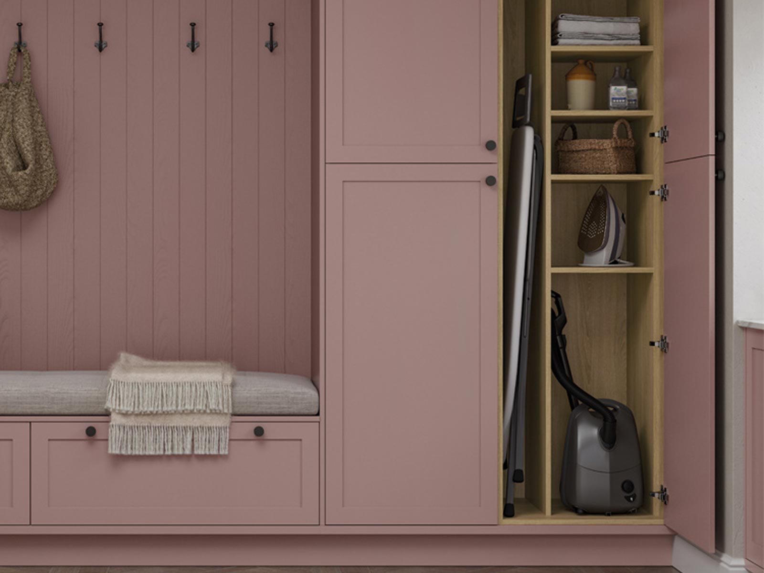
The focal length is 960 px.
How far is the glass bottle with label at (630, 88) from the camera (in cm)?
347.3
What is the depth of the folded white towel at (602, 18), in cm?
344.1
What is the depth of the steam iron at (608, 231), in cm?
345.5
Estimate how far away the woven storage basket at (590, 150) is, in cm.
345.7
